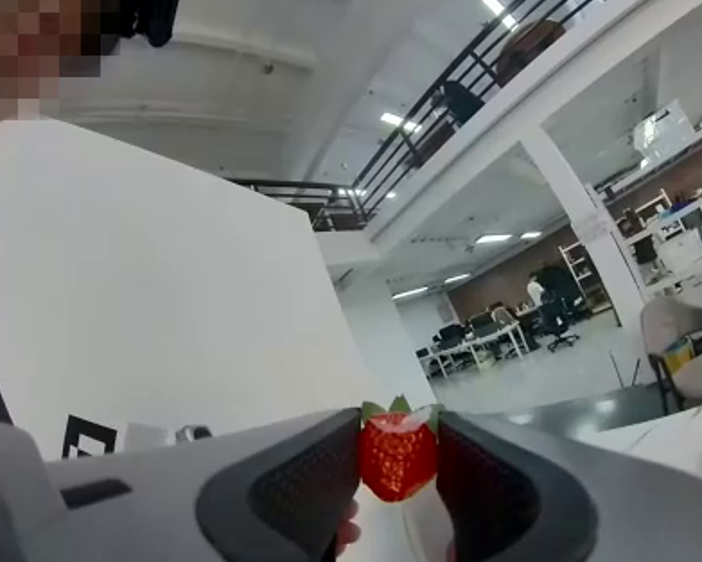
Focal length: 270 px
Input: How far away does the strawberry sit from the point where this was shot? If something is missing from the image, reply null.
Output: 0.09 m.
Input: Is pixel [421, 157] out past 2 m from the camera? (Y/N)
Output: Y.
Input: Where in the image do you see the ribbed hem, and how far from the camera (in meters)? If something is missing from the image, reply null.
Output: null
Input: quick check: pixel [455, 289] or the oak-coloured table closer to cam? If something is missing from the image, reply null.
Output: null
